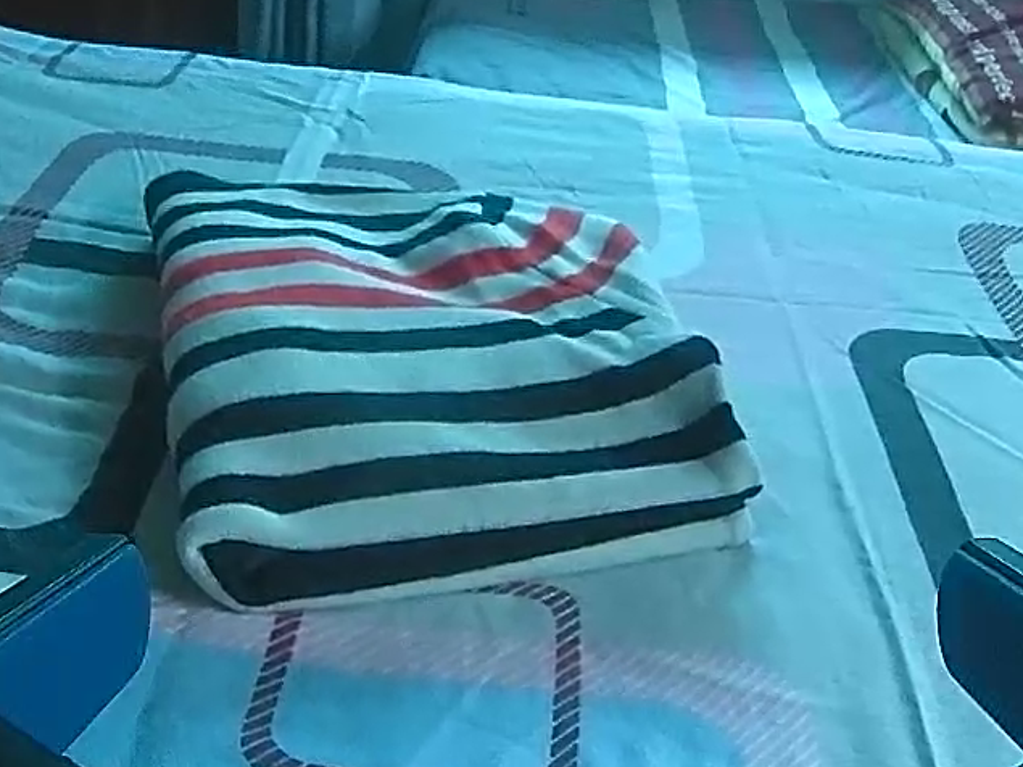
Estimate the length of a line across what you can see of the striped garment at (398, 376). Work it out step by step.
True size ~ 22.5 cm
Opposite edges: (163, 396), (717, 351)
Size in pixels = sqrt((717 - 163)**2 + (396 - 351)**2) = 556 px
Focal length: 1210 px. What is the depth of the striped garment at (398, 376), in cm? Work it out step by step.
Distance from the camera = focal length * true size / size in pixels = 1210 * 22.5 / 556 = 49.0 cm
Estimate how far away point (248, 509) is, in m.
0.409
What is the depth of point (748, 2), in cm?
225.2
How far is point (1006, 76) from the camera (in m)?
1.669
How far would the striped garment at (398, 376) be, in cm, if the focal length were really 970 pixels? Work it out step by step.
Distance from the camera = focal length * true size / size in pixels = 970 * 22.5 / 556 = 39.3 cm
